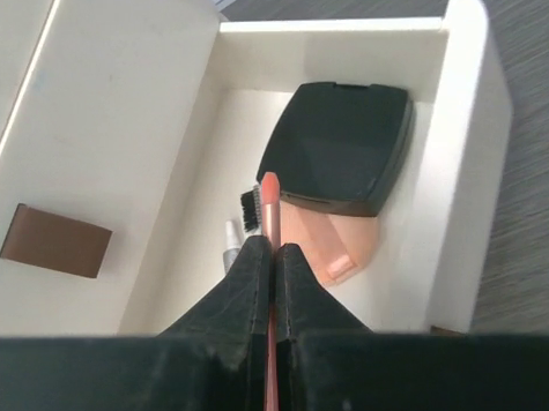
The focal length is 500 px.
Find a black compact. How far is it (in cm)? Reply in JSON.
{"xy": [339, 139], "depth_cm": 23.8}
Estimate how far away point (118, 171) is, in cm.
21.0
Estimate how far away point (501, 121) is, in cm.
22.0
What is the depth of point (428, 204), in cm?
16.8
